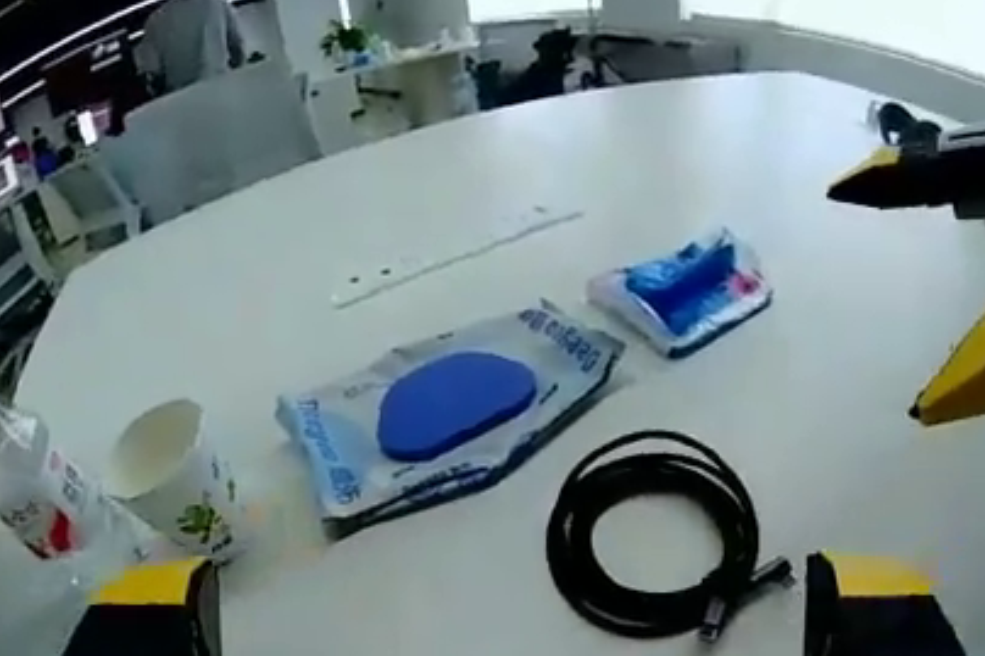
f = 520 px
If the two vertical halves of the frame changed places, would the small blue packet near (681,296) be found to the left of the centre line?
Yes
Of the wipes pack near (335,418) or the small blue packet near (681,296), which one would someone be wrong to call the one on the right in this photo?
The wipes pack
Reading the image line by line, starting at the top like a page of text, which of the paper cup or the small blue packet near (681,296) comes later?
The paper cup
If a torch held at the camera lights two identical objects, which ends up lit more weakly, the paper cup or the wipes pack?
The wipes pack
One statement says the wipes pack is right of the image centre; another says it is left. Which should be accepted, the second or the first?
The second
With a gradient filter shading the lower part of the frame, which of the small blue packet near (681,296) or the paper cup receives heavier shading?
The paper cup
